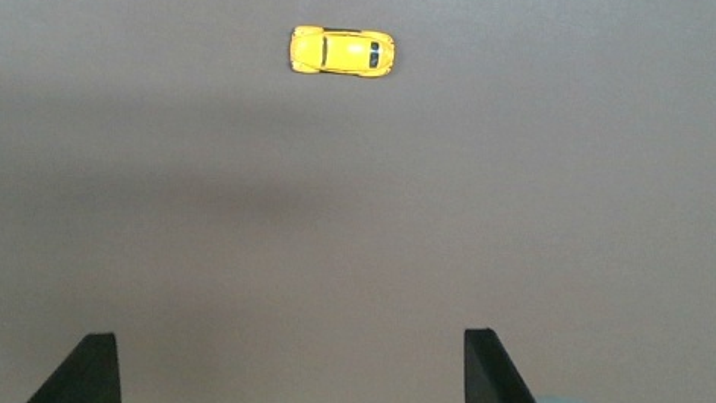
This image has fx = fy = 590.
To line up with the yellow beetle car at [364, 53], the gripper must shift right.
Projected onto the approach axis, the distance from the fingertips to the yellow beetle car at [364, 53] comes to 42.0 centimeters.
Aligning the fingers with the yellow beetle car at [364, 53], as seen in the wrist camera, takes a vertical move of 8.1 centimeters up.
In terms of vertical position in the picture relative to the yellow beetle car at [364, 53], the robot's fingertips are further down.
